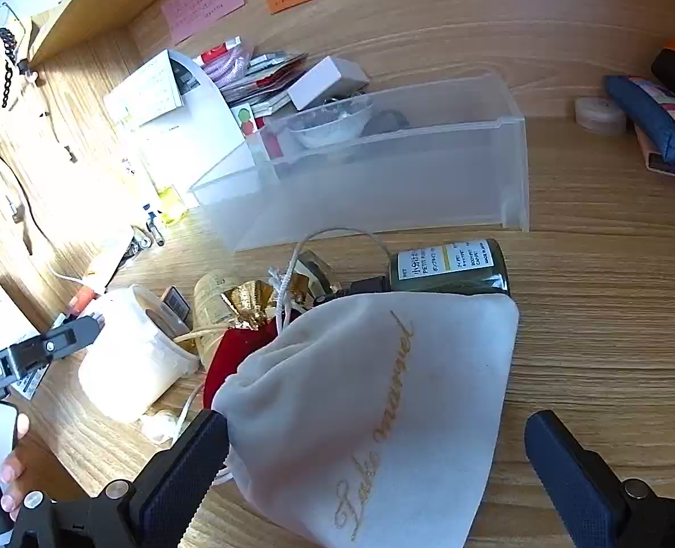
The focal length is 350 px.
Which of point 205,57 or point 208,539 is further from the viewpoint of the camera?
point 205,57

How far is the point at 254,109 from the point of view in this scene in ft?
1.222

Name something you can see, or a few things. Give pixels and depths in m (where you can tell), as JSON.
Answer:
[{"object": "dark green bottle", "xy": [451, 269], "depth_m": 0.137}, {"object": "clear plastic bin", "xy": [382, 178]}, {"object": "white drawstring pouch", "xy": [382, 416], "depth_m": 0.100}]

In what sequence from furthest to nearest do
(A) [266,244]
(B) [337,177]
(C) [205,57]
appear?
(C) [205,57] → (A) [266,244] → (B) [337,177]

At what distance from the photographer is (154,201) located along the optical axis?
0.443 metres

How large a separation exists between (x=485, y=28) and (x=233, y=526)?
49.4cm

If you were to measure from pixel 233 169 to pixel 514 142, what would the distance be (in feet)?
0.835

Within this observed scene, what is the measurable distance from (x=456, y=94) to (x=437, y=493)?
32.8 centimetres

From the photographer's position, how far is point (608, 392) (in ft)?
0.355

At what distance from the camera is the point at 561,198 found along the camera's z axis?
8.64 inches

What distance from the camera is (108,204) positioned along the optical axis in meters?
0.445

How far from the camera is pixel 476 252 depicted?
0.455ft

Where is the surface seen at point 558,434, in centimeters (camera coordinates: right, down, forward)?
(5.9, 4.2, 7.3)

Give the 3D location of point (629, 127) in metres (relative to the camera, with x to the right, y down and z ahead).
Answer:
(0.319, -0.182, 0.268)

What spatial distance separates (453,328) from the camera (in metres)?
0.110

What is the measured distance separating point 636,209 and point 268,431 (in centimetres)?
27.2

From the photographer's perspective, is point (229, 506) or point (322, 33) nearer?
point (229, 506)

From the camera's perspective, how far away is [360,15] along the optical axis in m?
0.351
